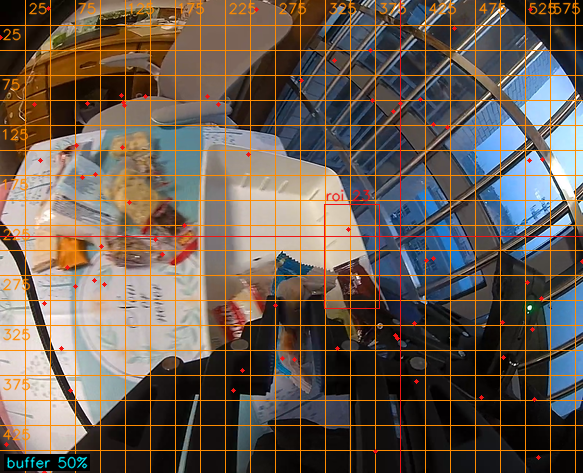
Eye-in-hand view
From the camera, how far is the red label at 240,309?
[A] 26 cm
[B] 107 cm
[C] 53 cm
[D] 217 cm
A
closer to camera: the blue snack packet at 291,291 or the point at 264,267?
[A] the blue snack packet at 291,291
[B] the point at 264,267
A
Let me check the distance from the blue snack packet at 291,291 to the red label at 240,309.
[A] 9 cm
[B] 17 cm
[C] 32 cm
B
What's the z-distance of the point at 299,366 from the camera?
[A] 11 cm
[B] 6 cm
A
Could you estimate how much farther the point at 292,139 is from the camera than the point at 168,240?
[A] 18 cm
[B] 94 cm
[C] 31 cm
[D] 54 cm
D
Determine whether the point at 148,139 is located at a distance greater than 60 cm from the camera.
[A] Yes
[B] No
B
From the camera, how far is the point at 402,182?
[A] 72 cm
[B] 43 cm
B
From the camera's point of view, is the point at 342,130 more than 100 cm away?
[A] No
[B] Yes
A
